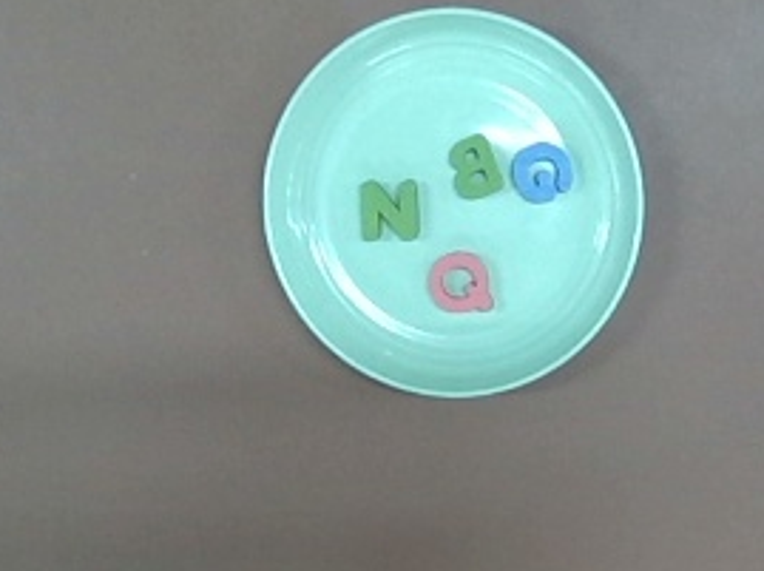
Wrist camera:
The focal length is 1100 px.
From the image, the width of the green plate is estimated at 19.7 centimeters.
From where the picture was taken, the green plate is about 58.8 centimeters away.
